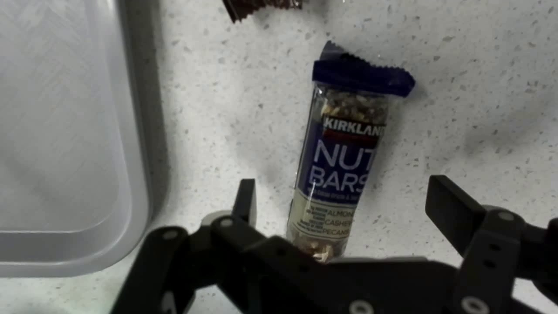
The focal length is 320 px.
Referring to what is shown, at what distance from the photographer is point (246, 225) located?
0.359 feet

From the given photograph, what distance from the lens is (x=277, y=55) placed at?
150mm

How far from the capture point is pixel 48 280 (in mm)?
203

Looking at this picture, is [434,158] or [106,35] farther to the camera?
[434,158]

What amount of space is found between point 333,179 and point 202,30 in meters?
0.094

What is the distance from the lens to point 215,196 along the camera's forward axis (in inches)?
7.17

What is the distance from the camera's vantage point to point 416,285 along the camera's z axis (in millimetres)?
84

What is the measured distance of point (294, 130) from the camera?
16.7cm

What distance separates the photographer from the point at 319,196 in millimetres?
164

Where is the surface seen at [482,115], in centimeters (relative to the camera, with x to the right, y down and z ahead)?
(10.7, -2.0, 16.9)

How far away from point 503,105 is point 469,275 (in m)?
0.126

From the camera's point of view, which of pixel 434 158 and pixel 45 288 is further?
pixel 45 288

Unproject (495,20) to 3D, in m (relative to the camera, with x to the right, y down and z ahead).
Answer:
(0.099, -0.062, 0.148)

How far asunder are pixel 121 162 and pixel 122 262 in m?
0.082

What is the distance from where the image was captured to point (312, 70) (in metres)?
0.154

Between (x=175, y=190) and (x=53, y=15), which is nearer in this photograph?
(x=53, y=15)

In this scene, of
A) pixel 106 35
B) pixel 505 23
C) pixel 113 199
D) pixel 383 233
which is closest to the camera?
pixel 106 35

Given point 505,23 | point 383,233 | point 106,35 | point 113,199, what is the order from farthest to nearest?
point 383,233 > point 113,199 > point 505,23 > point 106,35

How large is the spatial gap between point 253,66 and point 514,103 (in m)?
0.137

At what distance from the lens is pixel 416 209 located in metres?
0.194

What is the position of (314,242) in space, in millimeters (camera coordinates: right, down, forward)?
(18, 49, 176)

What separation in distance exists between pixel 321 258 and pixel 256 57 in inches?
4.56

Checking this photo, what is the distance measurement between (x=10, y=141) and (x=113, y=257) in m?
0.078
